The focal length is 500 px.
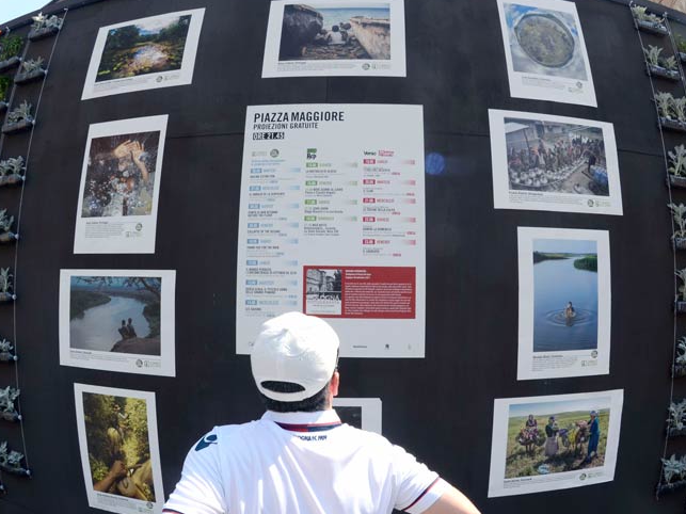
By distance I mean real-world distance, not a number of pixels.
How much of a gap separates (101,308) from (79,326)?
1.11 feet

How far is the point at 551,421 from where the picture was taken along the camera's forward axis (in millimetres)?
4729

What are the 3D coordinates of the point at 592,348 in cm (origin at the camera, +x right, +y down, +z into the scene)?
(247, 90, 480)

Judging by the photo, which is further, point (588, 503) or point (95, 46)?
point (95, 46)

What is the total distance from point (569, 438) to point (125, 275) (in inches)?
183

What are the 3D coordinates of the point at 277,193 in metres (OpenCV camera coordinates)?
(-0.60, -0.59, 4.77)

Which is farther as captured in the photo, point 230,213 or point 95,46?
point 95,46

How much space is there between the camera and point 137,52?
18.3ft

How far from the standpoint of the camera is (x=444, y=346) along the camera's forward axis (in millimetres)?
4605

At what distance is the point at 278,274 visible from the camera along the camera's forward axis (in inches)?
184

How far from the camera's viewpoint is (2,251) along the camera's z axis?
579cm

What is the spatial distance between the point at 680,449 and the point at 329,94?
17.3 feet

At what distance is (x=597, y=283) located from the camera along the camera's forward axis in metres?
4.83

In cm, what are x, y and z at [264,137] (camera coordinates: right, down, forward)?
(-74, -114, 490)

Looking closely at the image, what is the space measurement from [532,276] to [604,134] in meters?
1.74

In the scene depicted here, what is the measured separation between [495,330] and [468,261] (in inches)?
27.3

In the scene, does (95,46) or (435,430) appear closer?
(435,430)

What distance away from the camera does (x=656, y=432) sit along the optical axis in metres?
5.07

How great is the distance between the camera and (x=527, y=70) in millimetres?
5086

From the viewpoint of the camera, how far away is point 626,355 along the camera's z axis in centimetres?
491

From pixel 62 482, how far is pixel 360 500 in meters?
4.92
